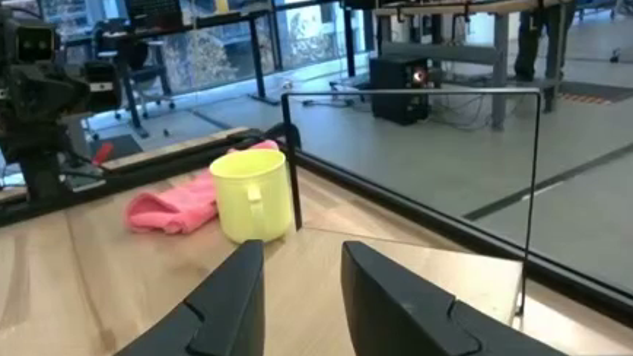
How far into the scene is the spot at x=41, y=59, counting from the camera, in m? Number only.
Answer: 0.53
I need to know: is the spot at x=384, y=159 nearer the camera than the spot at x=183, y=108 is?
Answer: yes
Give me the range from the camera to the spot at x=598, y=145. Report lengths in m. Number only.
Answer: 3.00
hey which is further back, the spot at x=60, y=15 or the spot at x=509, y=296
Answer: spot at x=60, y=15
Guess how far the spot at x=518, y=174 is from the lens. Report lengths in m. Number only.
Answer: 2.76
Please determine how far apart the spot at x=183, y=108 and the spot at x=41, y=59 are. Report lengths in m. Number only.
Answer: 4.59
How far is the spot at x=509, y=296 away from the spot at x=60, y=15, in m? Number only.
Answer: 4.86
